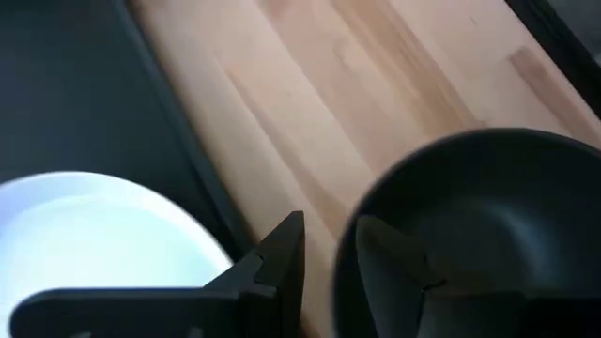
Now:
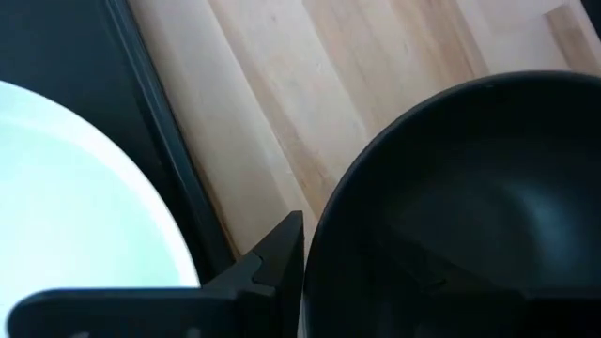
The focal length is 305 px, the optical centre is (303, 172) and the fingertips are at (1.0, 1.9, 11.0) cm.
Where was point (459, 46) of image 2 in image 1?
[440, 94]
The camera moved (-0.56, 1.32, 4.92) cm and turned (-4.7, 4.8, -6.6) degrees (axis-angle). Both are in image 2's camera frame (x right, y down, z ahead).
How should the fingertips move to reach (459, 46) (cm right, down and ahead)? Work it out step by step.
Same point in image 1: (440, 94)
Lens distortion: small
With the camera's turn undone = (440, 94) rotated by (4.7, -4.8, 6.6) degrees = (422, 85)
Parallax in y = 85 − 46 = 39 px
Pixels from centre = 85 − 172 = -87 px
Depth = (focal length × move down − pixels from centre × move ahead) / parallax = (305 × 1.32 − (-87) × 4.92) / 39 = (402.6 − (-428.04)) / 39 = 830.64 / 39 = 21.3 cm
Right of the camera = (x − centre x) × depth / focal length = (459 − 303) × 21.3 / 305 = 10.9 cm
Down from the camera = (y − centre y) × depth / focal length = (46 − 172) × 21.3 / 305 = -8.8 cm
From the fingertips = (right, down, depth) − fingertips = (10.9, -8.8, 21.3) − (1.0, 1.9, 11.0) = (9.9, -10.7, 10.3) cm
Between the fingers? no
